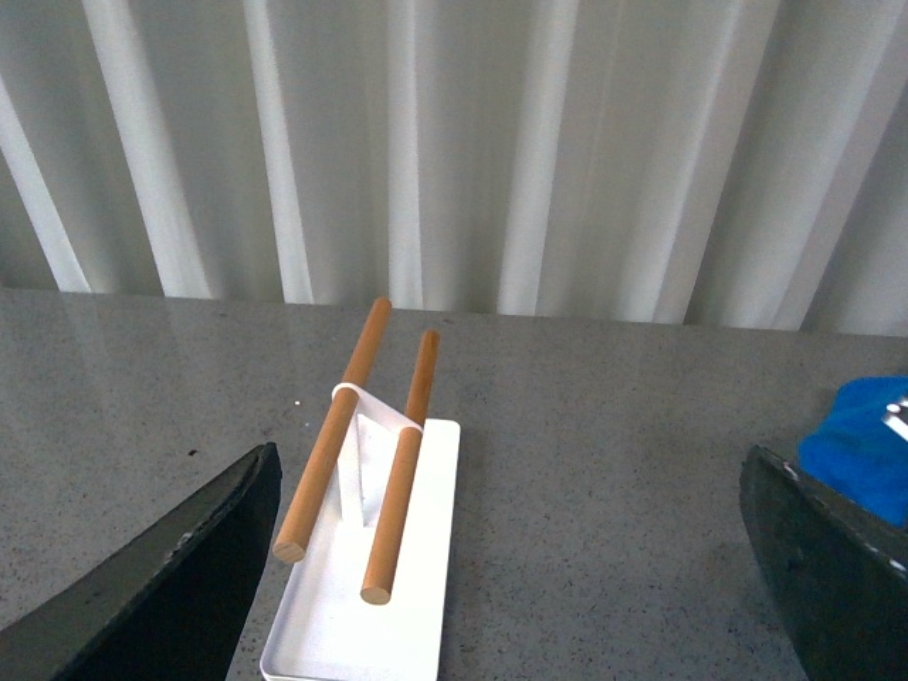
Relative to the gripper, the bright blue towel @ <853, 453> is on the right.
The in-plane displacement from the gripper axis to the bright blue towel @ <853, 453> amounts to 28.9 cm right and 20.6 cm down.
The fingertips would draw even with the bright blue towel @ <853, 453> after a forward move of 24.4 cm.
